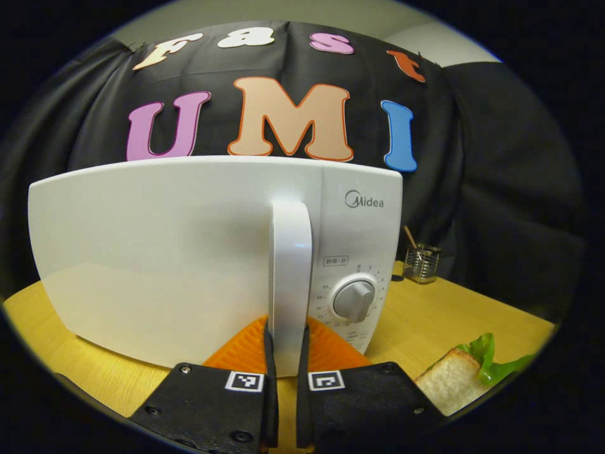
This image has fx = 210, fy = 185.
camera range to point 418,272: 46.2 cm
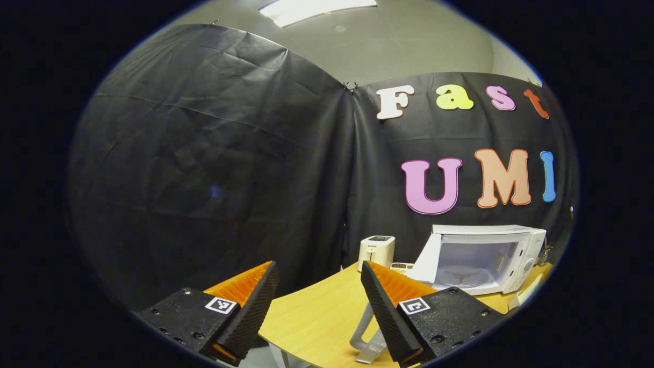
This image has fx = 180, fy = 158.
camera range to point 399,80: 95.7 cm
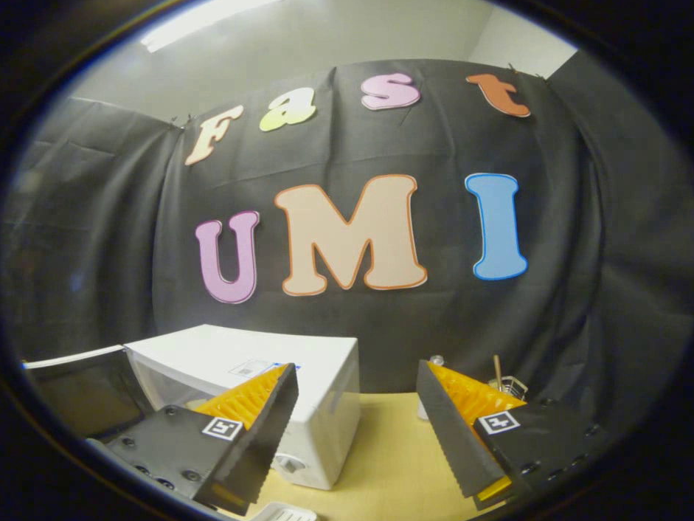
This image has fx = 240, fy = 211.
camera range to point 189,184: 72.9 cm
